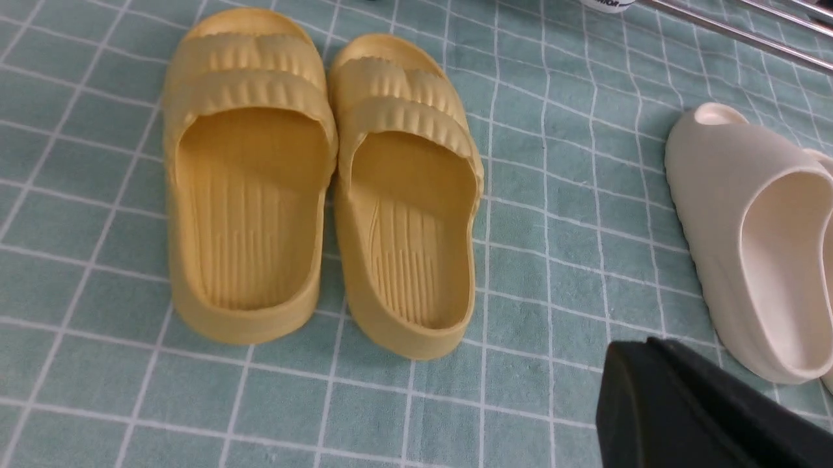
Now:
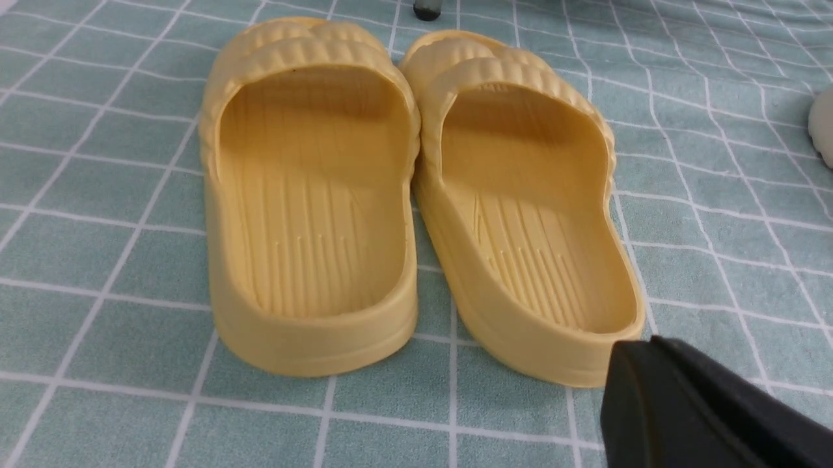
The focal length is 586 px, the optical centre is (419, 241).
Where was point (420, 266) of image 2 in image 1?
[326, 256]
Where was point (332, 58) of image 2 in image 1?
[270, 101]
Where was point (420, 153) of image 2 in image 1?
[336, 171]
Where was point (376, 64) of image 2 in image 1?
[305, 105]
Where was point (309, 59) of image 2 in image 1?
[252, 101]
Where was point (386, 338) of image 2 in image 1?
[291, 321]
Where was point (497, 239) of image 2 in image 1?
[385, 241]
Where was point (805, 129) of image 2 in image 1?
[664, 143]
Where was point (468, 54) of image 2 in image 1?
[385, 87]
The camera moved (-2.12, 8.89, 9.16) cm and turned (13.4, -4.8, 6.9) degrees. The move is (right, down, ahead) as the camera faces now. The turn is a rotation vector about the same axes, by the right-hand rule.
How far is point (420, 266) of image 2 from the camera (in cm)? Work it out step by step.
Match in image 1: (326, 256)
Lens distortion: small
Corrected for the turn = (326, 256) rotated by (-13.4, 4.8, -6.9) degrees = (384, 404)
Parallax in y = 404 - 266 = 138 px
Pixels from centre = 404 - 241 = 163 px
Depth = (focal length * move down - pixels from centre * move ahead) / parallax = (586 * 8.89 - 163 * 9.16) / 138 = (5209.54 - 1493.08) / 138 = 3716.46 / 138 = 26.9 cm
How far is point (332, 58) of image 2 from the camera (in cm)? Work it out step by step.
Match in image 1: (270, 101)
Lens distortion: small
Corrected for the turn = (270, 101) rotated by (-13.4, 4.8, -6.9) degrees = (317, 257)
Parallax in y = 257 - 58 = 199 px
Pixels from centre = 257 - 241 = 16 px
Depth = (focal length * move down - pixels from centre * move ahead) / parallax = (586 * 8.89 - 16 * 9.16) / 199 = (5209.54 - 146.56) / 199 = 5062.98 / 199 = 25.4 cm
